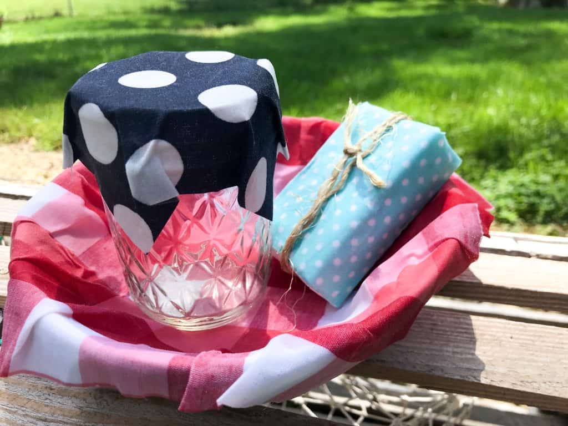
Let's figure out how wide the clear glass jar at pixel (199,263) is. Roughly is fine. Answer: 7 centimeters
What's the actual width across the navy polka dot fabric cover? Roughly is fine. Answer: 8 centimeters
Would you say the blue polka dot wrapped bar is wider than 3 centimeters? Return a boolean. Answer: True
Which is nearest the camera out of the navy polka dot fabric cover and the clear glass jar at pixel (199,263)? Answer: The navy polka dot fabric cover
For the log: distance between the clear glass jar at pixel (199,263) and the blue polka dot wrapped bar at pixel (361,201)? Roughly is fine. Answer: 8 centimeters
